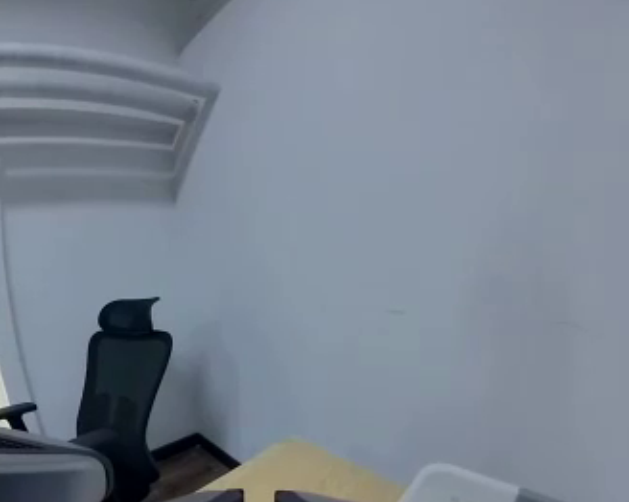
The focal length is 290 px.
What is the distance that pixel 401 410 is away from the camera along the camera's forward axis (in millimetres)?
744

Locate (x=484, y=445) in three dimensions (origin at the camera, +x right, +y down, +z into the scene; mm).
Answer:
(457, 450, 594)

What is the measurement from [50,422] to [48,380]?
0.752 ft

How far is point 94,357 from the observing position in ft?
3.283

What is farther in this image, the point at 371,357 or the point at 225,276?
the point at 225,276

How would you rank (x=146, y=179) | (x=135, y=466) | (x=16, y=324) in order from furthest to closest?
(x=146, y=179) > (x=16, y=324) > (x=135, y=466)

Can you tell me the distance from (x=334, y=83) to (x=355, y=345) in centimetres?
81.5

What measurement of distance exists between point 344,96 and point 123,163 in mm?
1148

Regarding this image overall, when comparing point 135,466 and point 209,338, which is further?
point 209,338

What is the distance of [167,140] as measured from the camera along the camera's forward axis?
1555 mm

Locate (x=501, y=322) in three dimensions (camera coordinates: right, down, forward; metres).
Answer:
(0.435, 0.138, 0.624)

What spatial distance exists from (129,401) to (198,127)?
1.315 metres

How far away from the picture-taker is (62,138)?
113.0cm

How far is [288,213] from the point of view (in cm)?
104.1

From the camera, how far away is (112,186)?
131.7cm

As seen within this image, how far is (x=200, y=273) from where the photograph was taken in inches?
54.77

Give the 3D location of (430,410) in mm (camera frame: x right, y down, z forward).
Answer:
(331, 407, 695)

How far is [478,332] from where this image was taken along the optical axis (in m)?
0.653

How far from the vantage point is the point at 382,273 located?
818 millimetres

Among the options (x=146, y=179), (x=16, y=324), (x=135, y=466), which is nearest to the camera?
(x=135, y=466)

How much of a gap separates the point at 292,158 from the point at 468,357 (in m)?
0.811

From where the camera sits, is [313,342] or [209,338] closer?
[313,342]

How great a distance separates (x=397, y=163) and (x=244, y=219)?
2.084 ft
